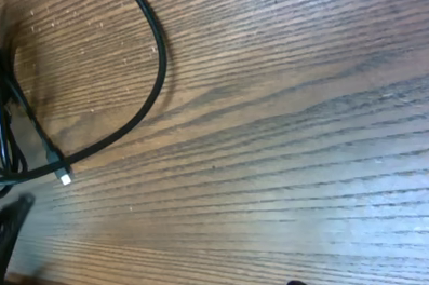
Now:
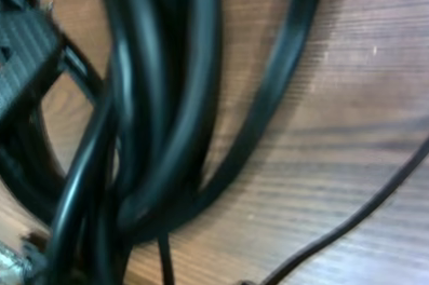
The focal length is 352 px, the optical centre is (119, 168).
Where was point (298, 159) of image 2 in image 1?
[142, 150]
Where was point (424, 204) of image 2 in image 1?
[234, 162]
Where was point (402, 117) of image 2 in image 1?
[192, 97]
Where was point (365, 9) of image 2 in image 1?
[135, 17]
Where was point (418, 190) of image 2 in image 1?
[226, 152]
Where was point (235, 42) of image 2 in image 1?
[60, 65]
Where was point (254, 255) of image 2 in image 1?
[146, 240]
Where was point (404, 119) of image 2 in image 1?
[194, 98]
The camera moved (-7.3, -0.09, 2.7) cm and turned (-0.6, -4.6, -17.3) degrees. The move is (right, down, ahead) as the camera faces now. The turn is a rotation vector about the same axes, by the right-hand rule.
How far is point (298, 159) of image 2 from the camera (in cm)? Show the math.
Same point in image 1: (142, 150)
Lens distortion: small
Without the rotation = (142, 150) rotated by (0.6, 4.6, 17.3) degrees = (175, 158)
Disparity in x = 175 − 298 = -123 px
Pixels from centre = 175 − 119 = 56 px
Depth = (focal length × move right − pixels from centre × move ahead) / disparity = (352 × (-7.3) − 56 × 2.7) / (-123) = (-2569.6 − 151.2) / (-123) = -2720.8 / (-123) = 22.1 cm
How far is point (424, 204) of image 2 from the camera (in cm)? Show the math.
Same point in image 1: (234, 162)
Lens distortion: too large to triangulate
Depth by eye ≈ 18.0 cm
